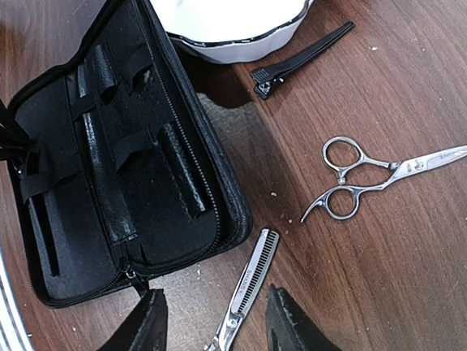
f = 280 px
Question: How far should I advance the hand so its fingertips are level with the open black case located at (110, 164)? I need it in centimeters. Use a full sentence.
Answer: For the fingertips to be even with the open black case located at (110, 164), the arm must advance 11.9cm.

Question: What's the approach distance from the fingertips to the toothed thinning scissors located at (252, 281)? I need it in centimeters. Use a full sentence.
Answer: The axial distance from the jaws to the toothed thinning scissors located at (252, 281) is 5.9cm.

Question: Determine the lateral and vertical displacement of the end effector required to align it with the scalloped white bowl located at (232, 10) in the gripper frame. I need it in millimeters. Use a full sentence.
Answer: To center the scalloped white bowl located at (232, 10) on the tool axis, the gripper moves 16mm to the right and 114mm up.

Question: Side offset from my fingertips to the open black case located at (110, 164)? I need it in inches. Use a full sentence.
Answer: The off-center distance of the open black case located at (110, 164) from the gripper centerline is 3.1in to the left.

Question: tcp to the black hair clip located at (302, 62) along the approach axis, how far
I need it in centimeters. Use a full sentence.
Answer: To be level with the black hair clip located at (302, 62), the gripper must still advance 14.7cm.

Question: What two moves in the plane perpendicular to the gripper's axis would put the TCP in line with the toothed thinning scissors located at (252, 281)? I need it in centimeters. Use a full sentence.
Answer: To center the toothed thinning scissors located at (252, 281) on the tool axis, the gripper moves 2.6cm to the right and 5.9cm down.

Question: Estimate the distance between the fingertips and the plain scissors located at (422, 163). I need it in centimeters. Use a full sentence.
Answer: The straight-line distance between the gripper tips and the plain scissors located at (422, 163) is 17.5cm.

